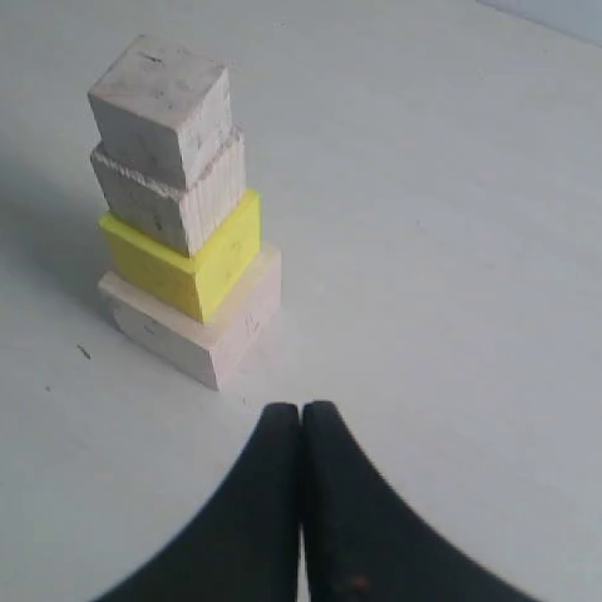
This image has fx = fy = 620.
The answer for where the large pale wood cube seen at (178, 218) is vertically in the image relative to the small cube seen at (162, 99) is down.
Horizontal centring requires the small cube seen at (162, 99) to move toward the right.
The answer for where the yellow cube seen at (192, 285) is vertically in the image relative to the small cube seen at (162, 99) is down.
